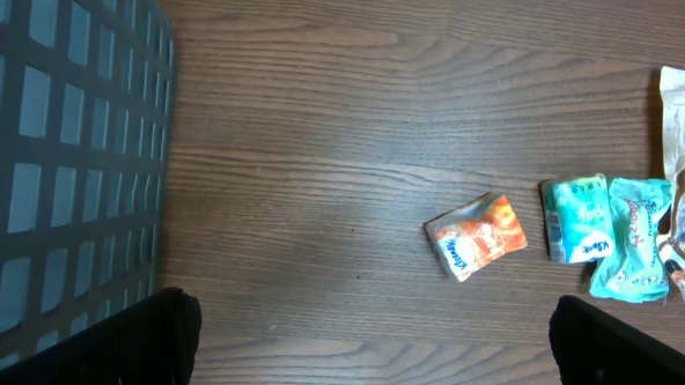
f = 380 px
1. The gripper should point straight at the grey plastic basket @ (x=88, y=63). How far must it move in each in-plane direction?
0.133 meters left, 0.044 meters up
2. How far are the fingers' ends from the small orange packet?
0.239 meters
3. How far should the end effector advance along its axis to be level with the grey plastic basket?
0.109 meters
